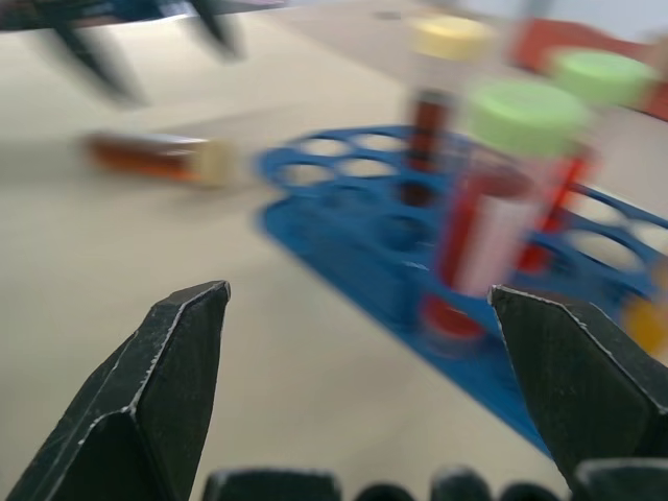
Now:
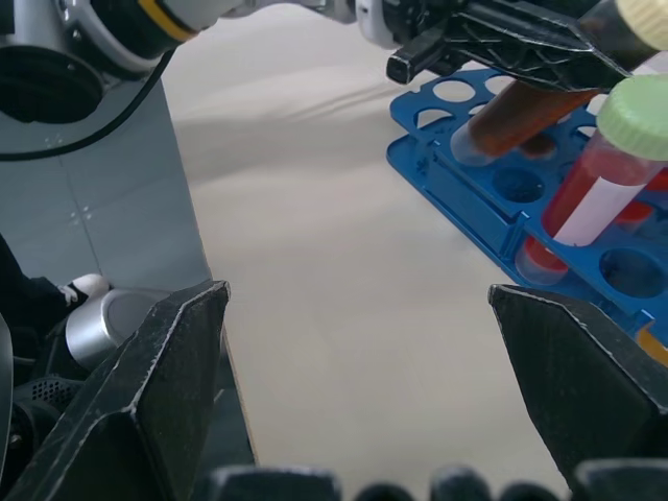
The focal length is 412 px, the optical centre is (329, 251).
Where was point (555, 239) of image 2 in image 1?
[454, 290]
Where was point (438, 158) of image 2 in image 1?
[317, 214]
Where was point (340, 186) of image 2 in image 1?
[210, 261]
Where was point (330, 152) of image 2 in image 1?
[200, 226]
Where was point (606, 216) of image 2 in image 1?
[503, 250]
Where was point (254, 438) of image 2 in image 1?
out of view
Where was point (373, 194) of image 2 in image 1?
[248, 268]
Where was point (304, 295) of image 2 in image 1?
hidden
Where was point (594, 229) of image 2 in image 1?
[493, 269]
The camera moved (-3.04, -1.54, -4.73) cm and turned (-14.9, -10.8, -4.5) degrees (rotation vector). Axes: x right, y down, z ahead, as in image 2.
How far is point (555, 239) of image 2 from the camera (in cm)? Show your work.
Same point in image 1: (454, 290)
Lens distortion: small
Corrected for the turn = (454, 290) rotated by (14.9, 10.8, 4.5) degrees = (547, 195)
Shift in y = 195 - 239 = -44 px
Pixels from centre = 195 - 251 = -56 px
Depth = (focal length * move down - pixels from centre * move ahead) / shift = (412 * (-1.54) - (-56) * (-4.73)) / (-44) = (-634.48 - 264.88) / (-44) = -899.36 / (-44) = 20.4 cm
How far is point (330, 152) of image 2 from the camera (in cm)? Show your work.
Same point in image 1: (200, 226)
Lens distortion: small
Corrected for the turn = (200, 226) rotated by (14.9, 10.8, 4.5) degrees = (284, 110)
Shift in x = 284 - 330 = -46 px
Pixels from centre = 284 - 329 = -45 px
Depth = (focal length * move right - pixels from centre * move ahead) / shift = (412 * (-3.04) - (-45) * (-4.73)) / (-46) = (-1252.48 - 212.85) / (-46) = -1465.33 / (-46) = 31.9 cm
